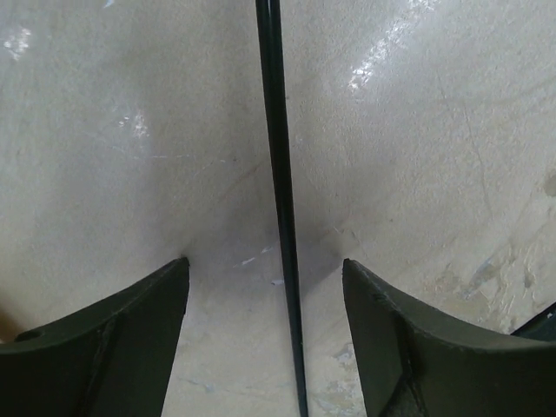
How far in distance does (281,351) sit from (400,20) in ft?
0.539

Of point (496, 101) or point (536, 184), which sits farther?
point (536, 184)

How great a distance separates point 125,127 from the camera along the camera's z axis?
118mm

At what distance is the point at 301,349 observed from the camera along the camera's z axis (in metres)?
0.186

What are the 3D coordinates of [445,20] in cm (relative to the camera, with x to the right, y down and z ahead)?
(5.3, -6.3, 11.0)

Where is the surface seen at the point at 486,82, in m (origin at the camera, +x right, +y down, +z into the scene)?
(0.074, -0.047, 0.122)

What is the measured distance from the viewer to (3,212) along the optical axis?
0.130 m

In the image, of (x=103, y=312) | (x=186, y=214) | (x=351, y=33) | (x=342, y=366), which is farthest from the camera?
(x=342, y=366)

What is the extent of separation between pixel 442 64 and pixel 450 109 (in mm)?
17

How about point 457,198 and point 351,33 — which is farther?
point 457,198

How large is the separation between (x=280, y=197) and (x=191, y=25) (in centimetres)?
6.8

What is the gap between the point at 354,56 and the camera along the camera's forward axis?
0.372ft

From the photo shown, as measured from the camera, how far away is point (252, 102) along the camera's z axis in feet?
0.387

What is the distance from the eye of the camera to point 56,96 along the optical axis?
0.364ft

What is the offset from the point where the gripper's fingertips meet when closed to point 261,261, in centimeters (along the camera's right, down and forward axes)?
(-0.2, -0.2, 0.5)

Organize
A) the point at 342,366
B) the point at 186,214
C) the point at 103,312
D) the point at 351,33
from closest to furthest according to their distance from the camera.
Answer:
the point at 103,312 < the point at 351,33 < the point at 186,214 < the point at 342,366

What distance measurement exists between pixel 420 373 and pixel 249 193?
90 millimetres

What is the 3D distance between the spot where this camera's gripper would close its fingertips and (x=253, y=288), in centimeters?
1.9

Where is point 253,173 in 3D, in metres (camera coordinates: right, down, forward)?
(-0.012, -0.015, 0.132)

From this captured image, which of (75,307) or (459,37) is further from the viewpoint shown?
(75,307)

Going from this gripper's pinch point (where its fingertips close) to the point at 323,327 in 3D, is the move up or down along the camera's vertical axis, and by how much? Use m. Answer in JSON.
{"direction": "down", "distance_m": 0.037}

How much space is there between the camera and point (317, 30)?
10.8 cm

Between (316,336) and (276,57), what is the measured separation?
140 millimetres

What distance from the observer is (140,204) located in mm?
134

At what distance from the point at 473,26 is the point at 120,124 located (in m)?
0.125

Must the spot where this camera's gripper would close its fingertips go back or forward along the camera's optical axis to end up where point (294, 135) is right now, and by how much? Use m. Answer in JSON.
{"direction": "back", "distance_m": 0.023}

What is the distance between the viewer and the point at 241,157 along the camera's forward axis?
5.03 inches
